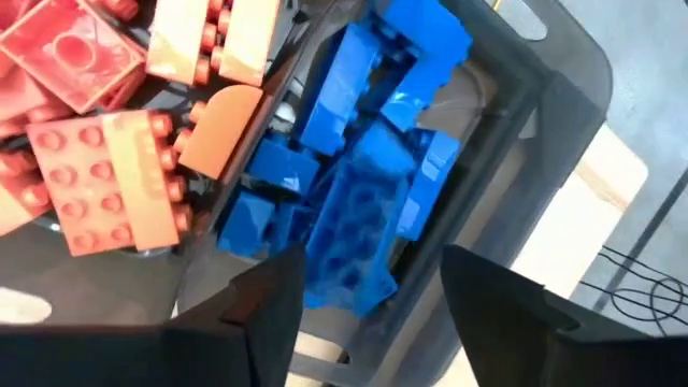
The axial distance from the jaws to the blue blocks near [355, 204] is 0.074 meters.
